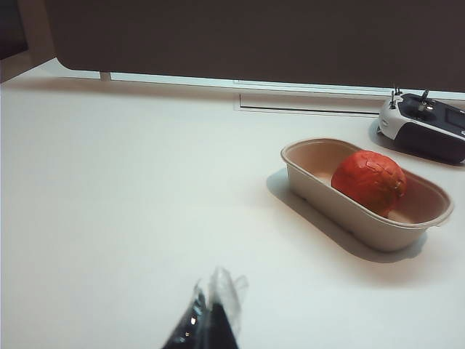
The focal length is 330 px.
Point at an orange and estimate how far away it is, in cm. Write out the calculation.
Location: (368, 182)
Edge pixels: (343, 161), (400, 196)
Apparent span = √((400 − 343)² + (196 − 161)²) = 67 px
True span ≈ 6.8 cm
Distance = focal length × true span / apparent span = 330 × 6.8 / 67 = 33.5 cm
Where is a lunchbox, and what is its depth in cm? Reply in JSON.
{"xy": [341, 212], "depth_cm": 34.2}
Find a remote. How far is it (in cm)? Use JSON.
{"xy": [429, 123], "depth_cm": 51.1}
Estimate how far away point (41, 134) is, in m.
0.518
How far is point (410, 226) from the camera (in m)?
0.293
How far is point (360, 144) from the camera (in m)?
0.556
